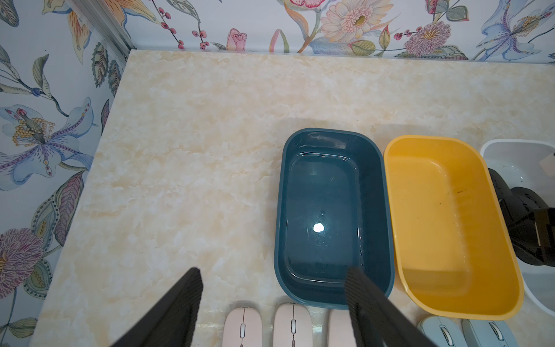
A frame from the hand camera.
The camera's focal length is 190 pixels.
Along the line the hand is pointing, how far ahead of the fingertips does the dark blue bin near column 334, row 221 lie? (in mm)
roughly 205mm
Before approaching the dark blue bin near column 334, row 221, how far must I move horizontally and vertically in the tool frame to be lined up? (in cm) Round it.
right by 10cm / down by 14cm
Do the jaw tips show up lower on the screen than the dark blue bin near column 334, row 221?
yes
